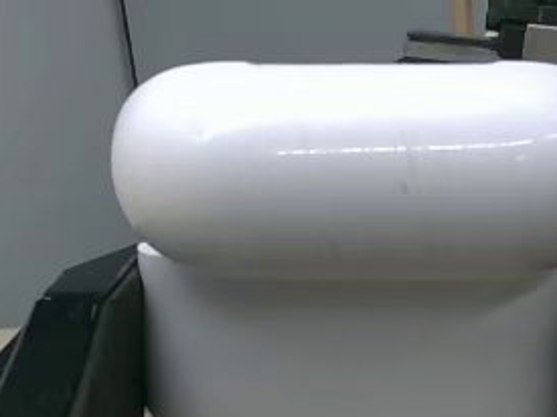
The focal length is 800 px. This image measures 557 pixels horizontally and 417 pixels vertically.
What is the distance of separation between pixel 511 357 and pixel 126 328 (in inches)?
1.62

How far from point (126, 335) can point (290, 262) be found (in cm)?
2.0

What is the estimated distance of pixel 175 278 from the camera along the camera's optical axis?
85mm

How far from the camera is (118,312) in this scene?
8.1cm

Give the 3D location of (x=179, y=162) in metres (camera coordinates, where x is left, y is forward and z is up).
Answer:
(0.009, 0.072, 0.004)

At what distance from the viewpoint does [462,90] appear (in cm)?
7.5

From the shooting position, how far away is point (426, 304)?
0.085 meters

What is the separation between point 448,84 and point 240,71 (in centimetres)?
2.0

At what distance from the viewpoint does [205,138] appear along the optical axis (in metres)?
0.073

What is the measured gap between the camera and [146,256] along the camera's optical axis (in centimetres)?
8.7

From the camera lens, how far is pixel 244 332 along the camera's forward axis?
86mm

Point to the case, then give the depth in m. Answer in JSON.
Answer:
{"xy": [367, 286], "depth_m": 0.084}

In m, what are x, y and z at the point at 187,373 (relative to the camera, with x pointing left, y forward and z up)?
(0.010, 0.087, -0.018)

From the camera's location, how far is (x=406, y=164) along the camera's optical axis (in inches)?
2.86

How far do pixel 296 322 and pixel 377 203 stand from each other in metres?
0.019
